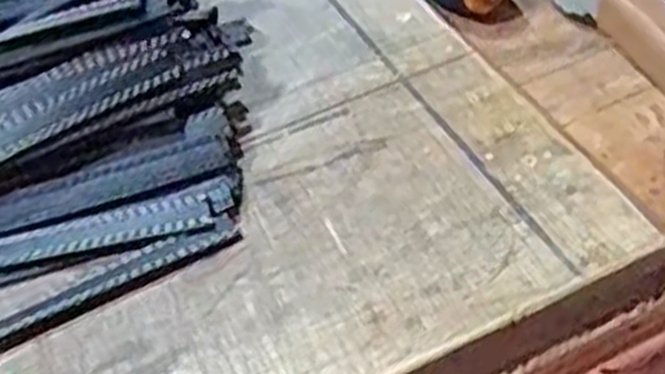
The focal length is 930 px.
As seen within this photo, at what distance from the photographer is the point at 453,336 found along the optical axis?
10.87 inches

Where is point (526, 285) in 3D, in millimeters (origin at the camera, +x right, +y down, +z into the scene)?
(61, 31, 286)

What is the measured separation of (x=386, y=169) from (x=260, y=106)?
0.224ft

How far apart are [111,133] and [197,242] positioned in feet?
0.184

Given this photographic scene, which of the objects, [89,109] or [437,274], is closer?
[437,274]

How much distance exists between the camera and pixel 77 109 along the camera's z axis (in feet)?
1.114

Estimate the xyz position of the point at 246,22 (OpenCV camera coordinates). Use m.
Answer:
(-0.038, -0.073, 0.416)

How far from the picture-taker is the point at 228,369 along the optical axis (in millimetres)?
283

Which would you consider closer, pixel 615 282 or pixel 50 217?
pixel 615 282

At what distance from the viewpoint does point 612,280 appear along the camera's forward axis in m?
0.290

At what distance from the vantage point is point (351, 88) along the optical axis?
1.233 feet

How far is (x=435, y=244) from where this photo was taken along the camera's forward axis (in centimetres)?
30.4

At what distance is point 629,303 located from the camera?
29.9cm

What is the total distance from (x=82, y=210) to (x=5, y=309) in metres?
0.043

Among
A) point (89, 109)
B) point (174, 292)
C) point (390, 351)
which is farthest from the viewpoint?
point (89, 109)

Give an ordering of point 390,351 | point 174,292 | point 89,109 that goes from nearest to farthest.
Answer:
point 390,351, point 174,292, point 89,109

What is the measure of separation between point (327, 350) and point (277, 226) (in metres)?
0.059

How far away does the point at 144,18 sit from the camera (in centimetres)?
35.6

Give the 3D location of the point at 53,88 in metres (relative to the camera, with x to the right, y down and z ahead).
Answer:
(-0.098, -0.035, 0.341)

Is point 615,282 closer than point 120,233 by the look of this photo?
Yes

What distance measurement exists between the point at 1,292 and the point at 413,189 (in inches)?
5.55

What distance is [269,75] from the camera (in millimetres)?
392

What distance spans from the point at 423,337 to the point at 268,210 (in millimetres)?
81
